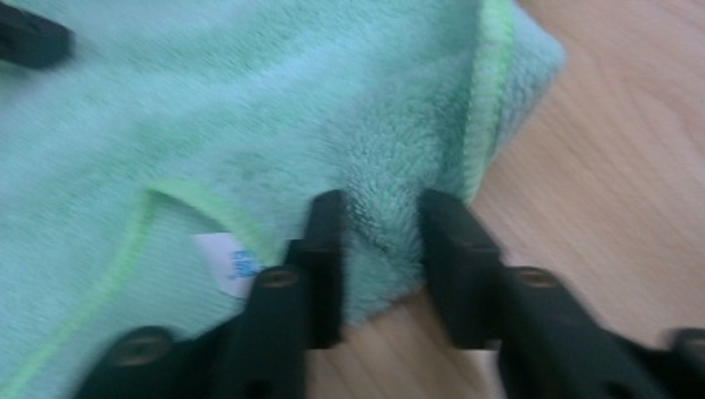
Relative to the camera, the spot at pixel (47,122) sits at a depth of 139 mm.
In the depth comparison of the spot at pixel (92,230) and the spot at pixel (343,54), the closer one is the spot at pixel (92,230).
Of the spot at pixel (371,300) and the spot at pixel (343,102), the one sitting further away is the spot at pixel (343,102).
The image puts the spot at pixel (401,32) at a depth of 133 mm.
